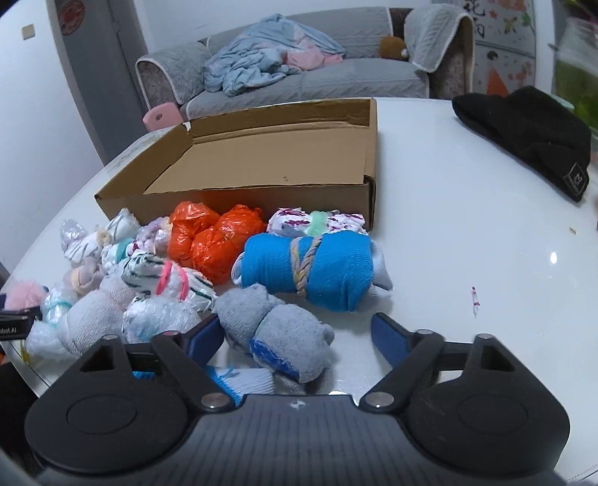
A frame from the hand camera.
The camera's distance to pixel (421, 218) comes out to 216 millimeters.
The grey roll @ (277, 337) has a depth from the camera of 115 millimeters.
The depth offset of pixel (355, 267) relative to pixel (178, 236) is -61 millimeters.
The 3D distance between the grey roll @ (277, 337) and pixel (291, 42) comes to 1639 millimeters.
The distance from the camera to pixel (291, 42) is 1212 millimeters.
